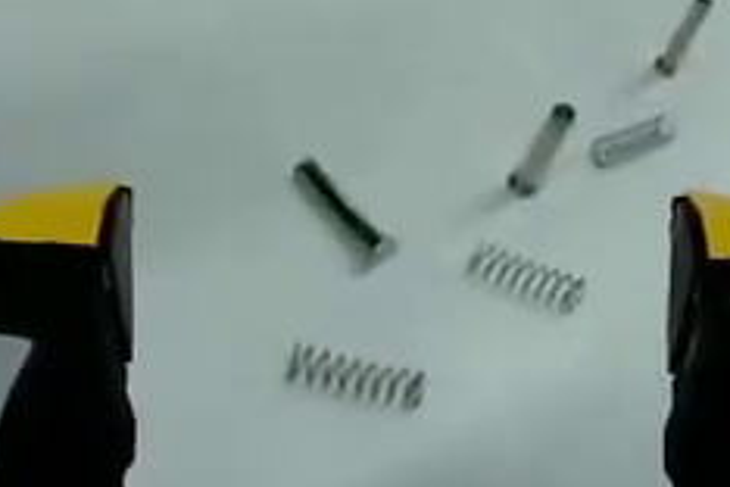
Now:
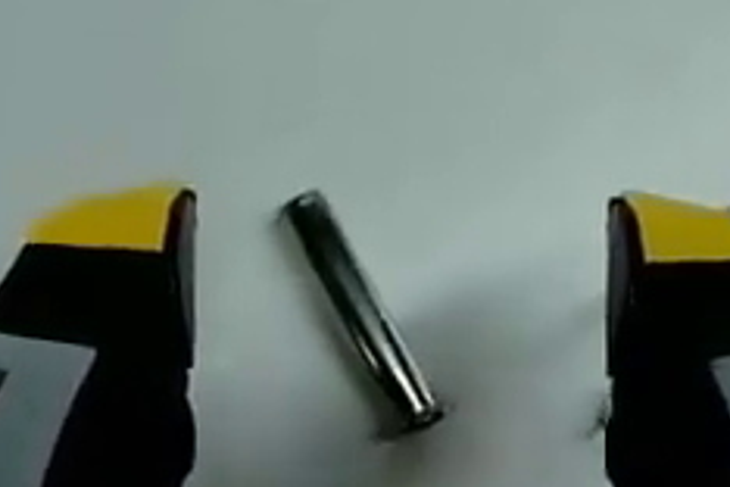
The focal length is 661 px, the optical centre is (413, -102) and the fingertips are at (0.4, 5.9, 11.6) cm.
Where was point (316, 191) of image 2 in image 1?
[312, 159]
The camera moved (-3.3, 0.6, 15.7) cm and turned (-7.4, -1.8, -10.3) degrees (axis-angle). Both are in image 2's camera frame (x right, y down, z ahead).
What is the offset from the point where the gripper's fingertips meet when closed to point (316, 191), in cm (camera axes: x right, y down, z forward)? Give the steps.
In image 1: (312, 159)
Lens distortion: noticeable, but triangulation still works here
Corrected for the turn = (312, 159) rotated by (7.4, 1.8, 10.3) degrees = (301, 45)
Shift in y = 45 - 191 = -146 px
Pixels from centre = 45 - (-102) = 147 px
Depth = (focal length × move down - pixels from centre × move ahead) / shift = (661 × 0.6 - 147 × 15.7) / (-146) = (396.6 - 2307.9) / (-146) = -1911.3 / (-146) = 13.1 cm
Right of the camera ≈ -2.1 cm
Down from the camera ≈ 6.3 cm
Offset = (right, down, depth) - fingertips = (-2.1, 6.3, 13.1) - (0.4, 5.9, 11.6) = (-2.5, 0.4, 1.5) cm
Between the fingers? no
